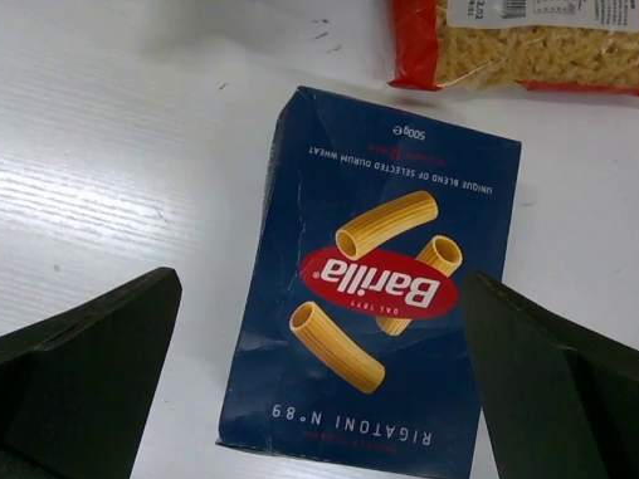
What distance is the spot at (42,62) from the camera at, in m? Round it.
0.32 metres.
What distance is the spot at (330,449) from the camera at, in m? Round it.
0.26 metres.
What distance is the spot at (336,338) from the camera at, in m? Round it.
0.27 metres.
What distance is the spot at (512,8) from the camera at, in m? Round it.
0.32 metres.
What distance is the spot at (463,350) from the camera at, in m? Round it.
0.27 metres.
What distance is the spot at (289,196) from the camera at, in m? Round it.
0.27 metres.
